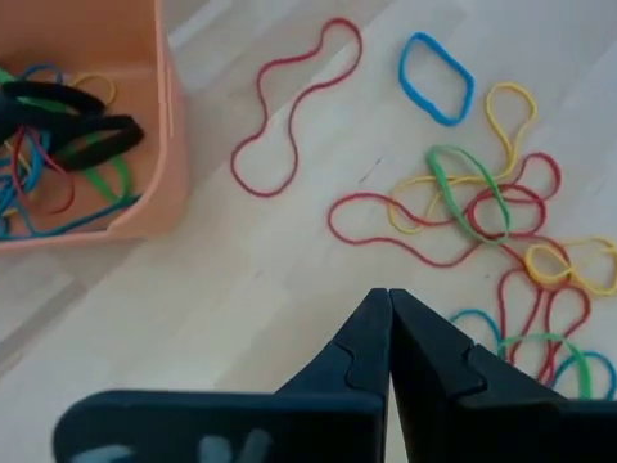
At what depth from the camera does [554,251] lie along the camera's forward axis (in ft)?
0.850

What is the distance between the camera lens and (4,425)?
247 mm

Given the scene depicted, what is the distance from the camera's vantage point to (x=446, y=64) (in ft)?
0.953

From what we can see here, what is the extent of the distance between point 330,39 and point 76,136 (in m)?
0.178

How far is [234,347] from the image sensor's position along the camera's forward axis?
0.254 metres

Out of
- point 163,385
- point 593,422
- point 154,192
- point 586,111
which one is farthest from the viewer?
point 586,111

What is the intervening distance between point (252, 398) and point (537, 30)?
1.160ft

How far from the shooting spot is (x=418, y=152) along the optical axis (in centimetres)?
27.8

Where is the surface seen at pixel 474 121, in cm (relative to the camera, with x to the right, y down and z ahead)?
(11.6, -7.6, 28.2)

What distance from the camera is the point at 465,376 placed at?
2.38 inches

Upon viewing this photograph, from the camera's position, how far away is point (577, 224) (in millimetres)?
267

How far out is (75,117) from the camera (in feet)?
0.825

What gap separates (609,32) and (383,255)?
24.4cm

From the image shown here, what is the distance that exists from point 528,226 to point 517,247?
0.017m

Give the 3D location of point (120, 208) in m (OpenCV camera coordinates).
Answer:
(-0.117, -0.014, 0.268)

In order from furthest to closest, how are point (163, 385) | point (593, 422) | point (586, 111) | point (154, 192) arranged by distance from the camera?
point (586, 111), point (163, 385), point (154, 192), point (593, 422)

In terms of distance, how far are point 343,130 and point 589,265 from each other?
0.610ft

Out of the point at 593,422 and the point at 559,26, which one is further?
the point at 559,26

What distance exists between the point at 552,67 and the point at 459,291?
179 mm

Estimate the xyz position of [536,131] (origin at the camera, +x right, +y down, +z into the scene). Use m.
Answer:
(0.160, -0.070, 0.280)

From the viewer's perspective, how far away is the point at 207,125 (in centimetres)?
28.3

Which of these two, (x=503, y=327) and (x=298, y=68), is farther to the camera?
(x=298, y=68)

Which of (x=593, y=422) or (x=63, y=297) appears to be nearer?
(x=593, y=422)
